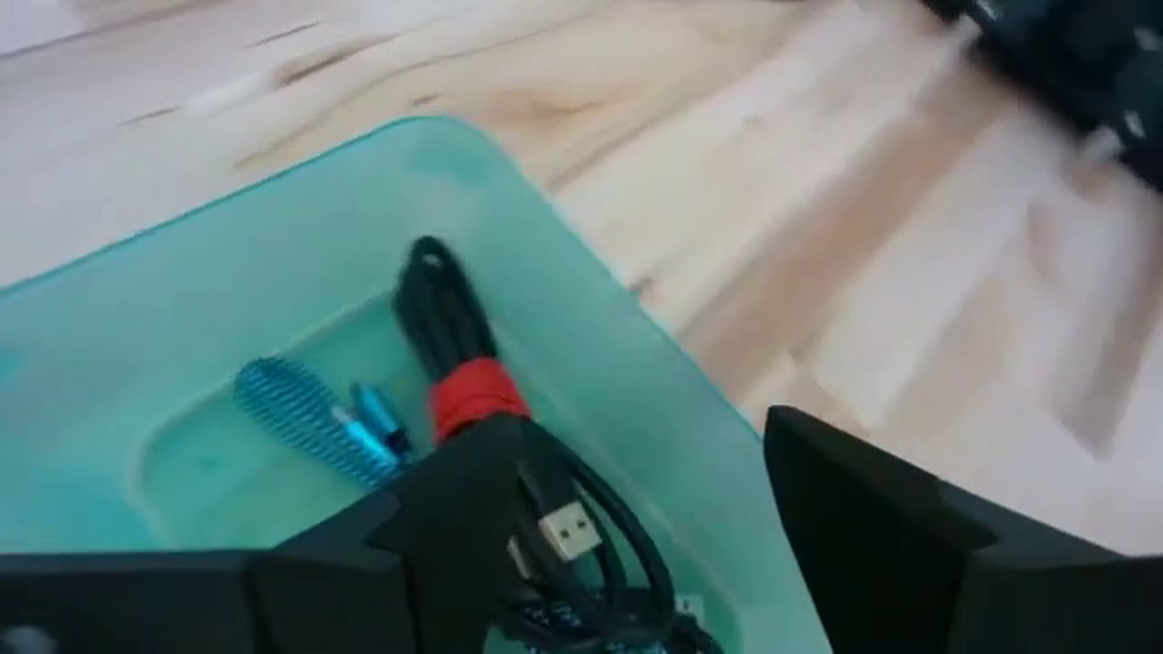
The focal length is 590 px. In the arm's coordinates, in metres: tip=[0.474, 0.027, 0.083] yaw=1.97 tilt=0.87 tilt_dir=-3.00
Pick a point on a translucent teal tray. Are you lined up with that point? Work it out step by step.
Translucent teal tray: pixel (142, 469)
Where the gripper would land if it went straight down: (574, 491)
Error right in the picture ≈ -0.111 m
Error up in the picture ≈ 0.007 m
Picture right, in the arm's axes = (cos(yaw), sin(yaw)) = (cos(1.97), sin(1.97)) = (-0.389, 0.921)
Picture up, in the arm's axes = (-sin(yaw), cos(yaw)) = (-0.921, -0.389)
Move = error right × picture right + error up × picture up = -0.111 × (-0.389, 0.921) + 0.007 × (-0.921, -0.389) = (0.037, -0.105) m
Goal = tip + move = (0.474, 0.027) + (0.037, -0.105) = (0.511, -0.078) m
Length of the move = √(0.037² + (-0.105)²) = 0.111 m
Lined up (within 0.02 m)? 0.111 ≥ 0.02, so no
